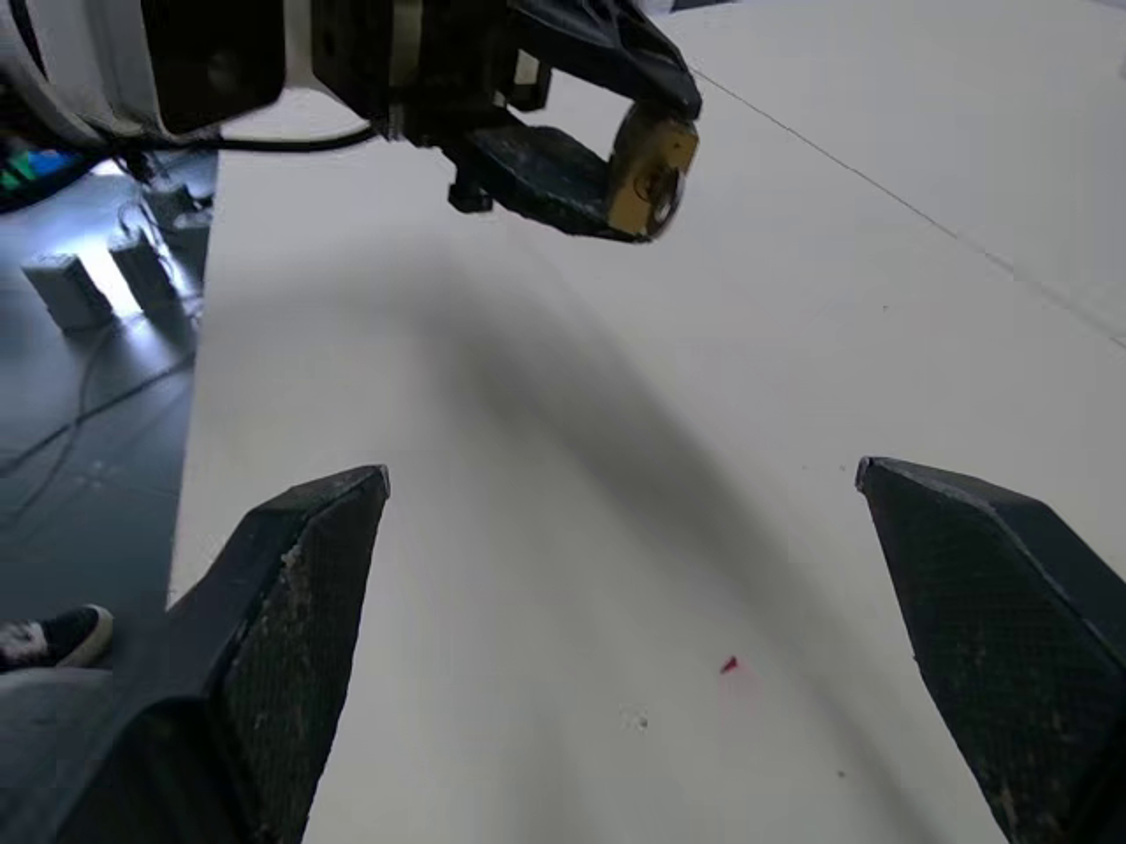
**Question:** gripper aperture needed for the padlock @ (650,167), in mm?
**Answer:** 16

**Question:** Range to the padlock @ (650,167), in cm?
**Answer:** 13.9

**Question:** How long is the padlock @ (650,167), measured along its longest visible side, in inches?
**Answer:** 1.0

